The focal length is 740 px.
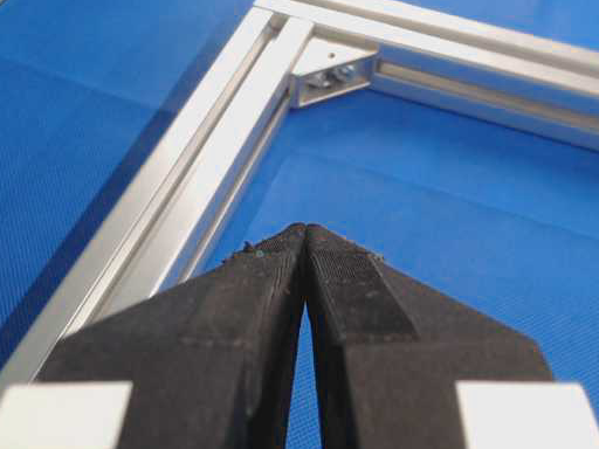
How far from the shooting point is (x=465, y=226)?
28.6 centimetres

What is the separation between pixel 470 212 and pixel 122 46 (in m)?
0.177

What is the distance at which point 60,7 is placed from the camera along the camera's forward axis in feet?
1.185

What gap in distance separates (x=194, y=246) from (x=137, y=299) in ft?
0.103

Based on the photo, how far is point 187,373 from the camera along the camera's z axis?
0.072 m

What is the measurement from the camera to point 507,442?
64 mm

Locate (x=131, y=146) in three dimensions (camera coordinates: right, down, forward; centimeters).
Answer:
(-6.9, -3.2, 30.4)

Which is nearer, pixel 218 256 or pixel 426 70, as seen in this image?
pixel 218 256

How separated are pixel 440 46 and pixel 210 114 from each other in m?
0.103

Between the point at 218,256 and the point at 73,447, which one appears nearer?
the point at 73,447

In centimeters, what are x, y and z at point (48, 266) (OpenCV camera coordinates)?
(-8.9, 1.5, 26.5)

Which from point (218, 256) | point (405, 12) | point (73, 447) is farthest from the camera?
point (405, 12)

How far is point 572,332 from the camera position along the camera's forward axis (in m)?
0.258

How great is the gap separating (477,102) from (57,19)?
0.201 metres

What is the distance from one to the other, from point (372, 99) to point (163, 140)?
0.338 ft

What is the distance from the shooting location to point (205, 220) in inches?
10.13

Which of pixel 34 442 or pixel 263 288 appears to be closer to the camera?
pixel 34 442

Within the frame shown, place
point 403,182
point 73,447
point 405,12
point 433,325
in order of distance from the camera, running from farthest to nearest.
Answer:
point 405,12 > point 403,182 > point 433,325 > point 73,447

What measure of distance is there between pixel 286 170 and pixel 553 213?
0.107m

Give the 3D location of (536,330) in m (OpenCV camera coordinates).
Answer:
(0.082, 0.037, 0.258)

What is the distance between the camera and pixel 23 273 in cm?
26.3

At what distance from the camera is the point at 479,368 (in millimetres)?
72

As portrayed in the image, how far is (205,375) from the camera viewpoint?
0.235ft
